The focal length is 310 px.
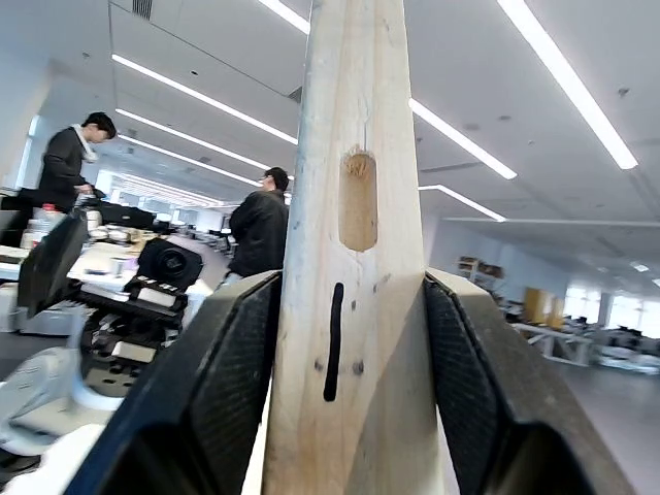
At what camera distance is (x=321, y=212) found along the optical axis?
3.65 inches

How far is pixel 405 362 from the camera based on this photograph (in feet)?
0.26

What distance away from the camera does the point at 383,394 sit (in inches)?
3.01

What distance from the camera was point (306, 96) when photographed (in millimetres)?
110

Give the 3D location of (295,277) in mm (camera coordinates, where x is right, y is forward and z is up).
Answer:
(-13, 86, -4)

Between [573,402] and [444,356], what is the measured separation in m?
0.03

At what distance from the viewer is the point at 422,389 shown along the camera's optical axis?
7.9cm

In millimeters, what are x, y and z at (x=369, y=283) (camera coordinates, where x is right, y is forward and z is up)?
(7, 86, -6)

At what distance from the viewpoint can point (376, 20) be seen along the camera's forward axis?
118mm

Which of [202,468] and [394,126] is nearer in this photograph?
[202,468]

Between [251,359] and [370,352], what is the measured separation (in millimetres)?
29

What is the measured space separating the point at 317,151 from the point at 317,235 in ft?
0.10

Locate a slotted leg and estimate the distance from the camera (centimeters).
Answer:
(355, 125), 10.4 centimeters

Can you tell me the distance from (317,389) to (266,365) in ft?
0.05

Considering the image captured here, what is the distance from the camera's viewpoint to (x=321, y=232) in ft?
0.30

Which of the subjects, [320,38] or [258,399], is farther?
[320,38]

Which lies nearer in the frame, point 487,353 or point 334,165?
point 487,353

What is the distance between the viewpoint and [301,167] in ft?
0.33
